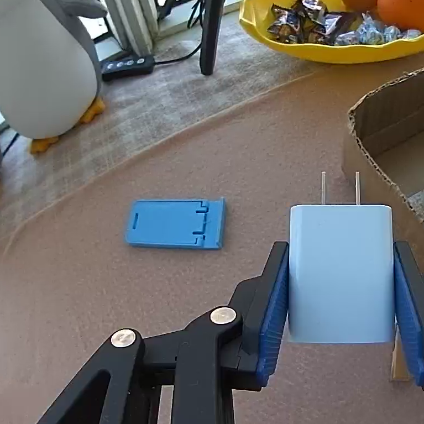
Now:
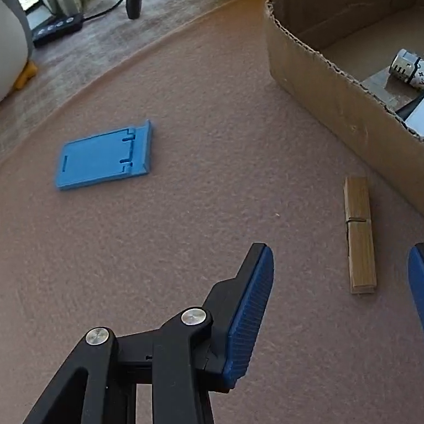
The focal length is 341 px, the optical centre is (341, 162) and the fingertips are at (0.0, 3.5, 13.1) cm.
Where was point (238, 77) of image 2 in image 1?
[310, 165]
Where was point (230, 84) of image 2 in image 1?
[302, 171]
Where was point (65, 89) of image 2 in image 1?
[135, 138]
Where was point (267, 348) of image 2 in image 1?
[313, 415]
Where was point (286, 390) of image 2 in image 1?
out of view
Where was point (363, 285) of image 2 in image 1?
[402, 377]
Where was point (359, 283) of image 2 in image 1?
[399, 375]
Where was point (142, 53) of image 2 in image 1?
[216, 120]
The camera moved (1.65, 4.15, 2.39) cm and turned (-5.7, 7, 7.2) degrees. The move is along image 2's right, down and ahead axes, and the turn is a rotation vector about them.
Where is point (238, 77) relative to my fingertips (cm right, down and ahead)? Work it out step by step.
In image 1: (310, 165)
Lens distortion: too large to triangulate
Estimated depth ≈ 22.3 cm
Right of the camera ≈ -7.1 cm
Down from the camera ≈ -5.9 cm
From the fingertips = (right, down, depth) - fingertips = (-7.1, -5.9, 22.3) - (0.0, 3.5, 13.1) = (-7.1, -9.4, 9.2) cm
Between the fingers? no
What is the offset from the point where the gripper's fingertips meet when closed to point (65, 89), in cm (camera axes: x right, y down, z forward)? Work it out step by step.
In image 1: (135, 138)
Lens distortion: too large to triangulate
Estimated depth ≈ 21.4 cm
Right of the camera ≈ -23.5 cm
Down from the camera ≈ -6.2 cm
From the fingertips = (right, down, depth) - fingertips = (-23.5, -6.2, 21.4) - (0.0, 3.5, 13.1) = (-23.5, -9.7, 8.3) cm
Between the fingers? no
